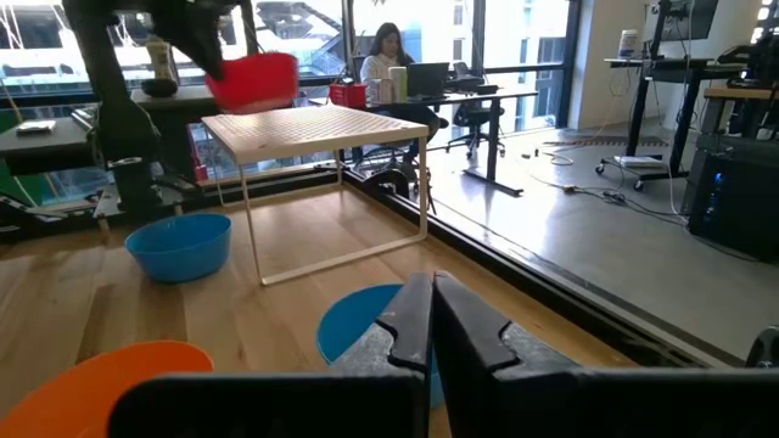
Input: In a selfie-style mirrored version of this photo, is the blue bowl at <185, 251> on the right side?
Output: Yes
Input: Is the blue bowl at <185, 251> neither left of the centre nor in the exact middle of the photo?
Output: No
